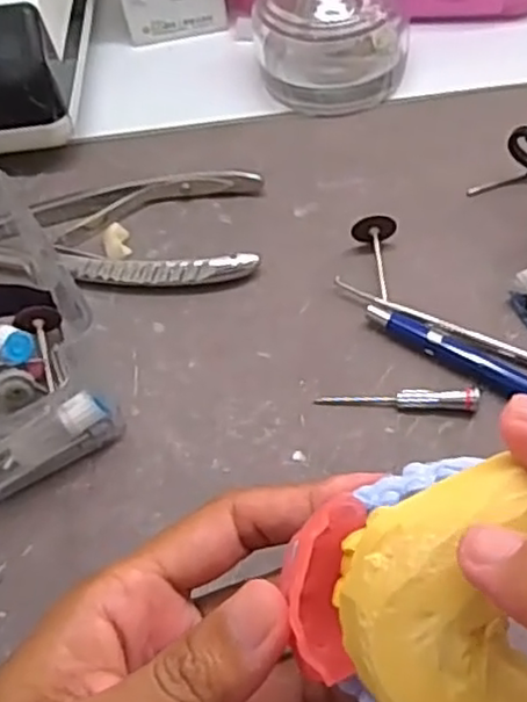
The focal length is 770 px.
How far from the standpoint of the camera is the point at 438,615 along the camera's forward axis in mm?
138

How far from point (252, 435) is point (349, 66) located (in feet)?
0.679

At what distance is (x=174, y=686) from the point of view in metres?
0.158

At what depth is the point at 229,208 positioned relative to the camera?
1.180ft

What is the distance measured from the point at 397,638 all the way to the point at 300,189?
0.255 meters

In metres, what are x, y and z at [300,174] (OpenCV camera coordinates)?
(0.018, -0.079, 0.366)

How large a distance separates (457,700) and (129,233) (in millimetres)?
264

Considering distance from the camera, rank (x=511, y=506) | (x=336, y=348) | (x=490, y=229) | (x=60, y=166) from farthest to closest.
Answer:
(x=60, y=166) > (x=490, y=229) > (x=336, y=348) > (x=511, y=506)

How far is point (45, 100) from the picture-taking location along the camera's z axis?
0.367 m

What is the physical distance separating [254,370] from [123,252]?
90mm

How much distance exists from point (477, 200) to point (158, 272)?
143 millimetres

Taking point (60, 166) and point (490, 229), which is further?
point (60, 166)

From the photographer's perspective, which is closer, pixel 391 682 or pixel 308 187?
pixel 391 682

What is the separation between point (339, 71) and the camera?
0.395m

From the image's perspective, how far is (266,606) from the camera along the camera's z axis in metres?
0.162

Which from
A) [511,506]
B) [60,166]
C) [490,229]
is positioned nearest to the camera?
[511,506]

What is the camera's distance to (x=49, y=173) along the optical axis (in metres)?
0.392

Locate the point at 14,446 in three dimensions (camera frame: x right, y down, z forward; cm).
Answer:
(-8.5, 3.4, 27.2)

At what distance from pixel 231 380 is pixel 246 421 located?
2.1 cm

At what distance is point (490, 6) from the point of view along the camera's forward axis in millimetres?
419

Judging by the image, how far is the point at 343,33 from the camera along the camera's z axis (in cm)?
38.7

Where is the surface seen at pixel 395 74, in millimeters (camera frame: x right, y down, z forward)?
(68, -136, 400)
